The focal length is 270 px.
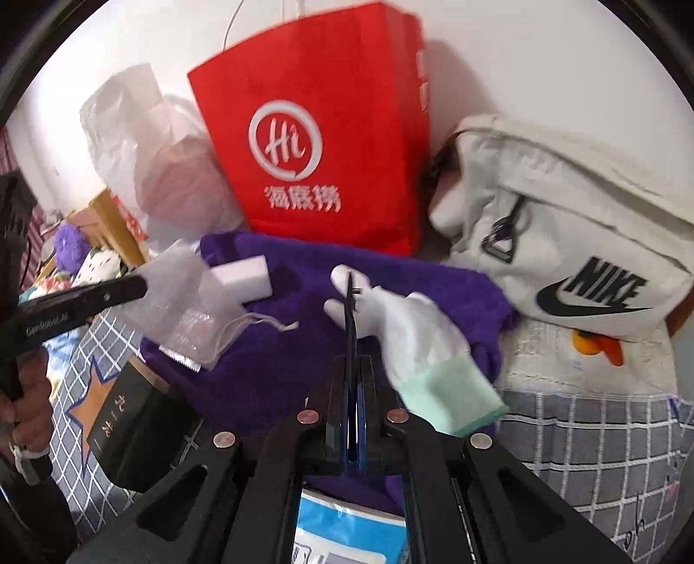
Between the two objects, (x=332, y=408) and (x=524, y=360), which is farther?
(x=524, y=360)

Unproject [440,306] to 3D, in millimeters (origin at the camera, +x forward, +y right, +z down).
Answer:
(241, 82, 11)

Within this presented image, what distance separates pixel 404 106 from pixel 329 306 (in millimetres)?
193

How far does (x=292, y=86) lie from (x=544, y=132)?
8.30 inches

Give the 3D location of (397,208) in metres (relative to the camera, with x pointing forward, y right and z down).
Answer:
(0.237, 0.042, -0.081)

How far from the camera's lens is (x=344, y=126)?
0.190 metres

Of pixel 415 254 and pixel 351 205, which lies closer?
pixel 351 205

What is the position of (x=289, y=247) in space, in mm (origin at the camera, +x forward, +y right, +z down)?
(308, -75, -56)

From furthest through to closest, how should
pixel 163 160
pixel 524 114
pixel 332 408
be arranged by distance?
pixel 163 160 → pixel 524 114 → pixel 332 408

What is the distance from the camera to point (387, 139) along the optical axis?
188 millimetres

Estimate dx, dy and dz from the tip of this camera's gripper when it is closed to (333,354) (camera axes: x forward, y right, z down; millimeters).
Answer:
(107, -18, 17)

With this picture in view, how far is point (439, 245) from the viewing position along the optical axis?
0.313 meters

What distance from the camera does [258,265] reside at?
0.287 meters

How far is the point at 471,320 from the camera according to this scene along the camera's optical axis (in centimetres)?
20.9

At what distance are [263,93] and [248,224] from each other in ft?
0.713

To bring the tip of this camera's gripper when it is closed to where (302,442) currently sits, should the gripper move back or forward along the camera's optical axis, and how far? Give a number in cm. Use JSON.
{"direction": "back", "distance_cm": 6.0}

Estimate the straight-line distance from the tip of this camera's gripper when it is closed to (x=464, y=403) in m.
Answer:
0.086

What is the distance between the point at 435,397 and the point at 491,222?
157mm

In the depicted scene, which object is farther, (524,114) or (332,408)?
(524,114)

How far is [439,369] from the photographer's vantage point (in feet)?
0.593

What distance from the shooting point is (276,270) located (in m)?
0.315

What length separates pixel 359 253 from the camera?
0.908ft

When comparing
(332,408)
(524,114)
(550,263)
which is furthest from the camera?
(524,114)

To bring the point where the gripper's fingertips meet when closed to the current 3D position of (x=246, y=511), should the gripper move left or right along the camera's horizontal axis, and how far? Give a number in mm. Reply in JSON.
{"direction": "left", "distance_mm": 24}

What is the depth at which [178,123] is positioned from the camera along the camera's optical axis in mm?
262

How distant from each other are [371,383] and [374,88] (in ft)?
0.650

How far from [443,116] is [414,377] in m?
0.282
